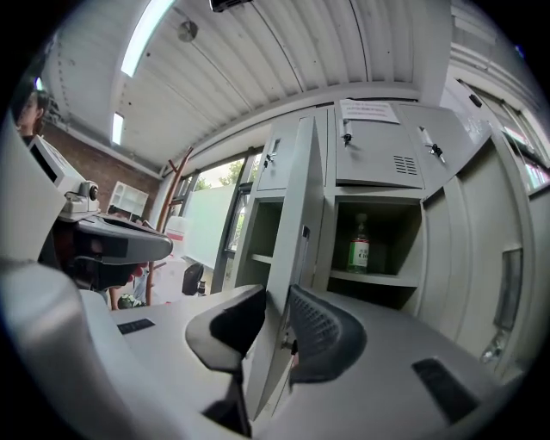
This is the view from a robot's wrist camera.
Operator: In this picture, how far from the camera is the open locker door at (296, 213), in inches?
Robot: Looks like 4.6 in.
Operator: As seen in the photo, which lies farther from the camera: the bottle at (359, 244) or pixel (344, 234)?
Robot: Pixel (344, 234) is the more distant one.
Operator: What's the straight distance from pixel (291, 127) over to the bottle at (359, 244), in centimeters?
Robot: About 57.3 cm, straight-line.
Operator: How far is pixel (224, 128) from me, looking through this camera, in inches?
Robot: It's roughly 72.1 in from the lens.
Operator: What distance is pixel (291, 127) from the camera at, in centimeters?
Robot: The camera is 53.6 cm from pixel (291, 127).
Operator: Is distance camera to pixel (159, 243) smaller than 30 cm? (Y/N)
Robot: Y
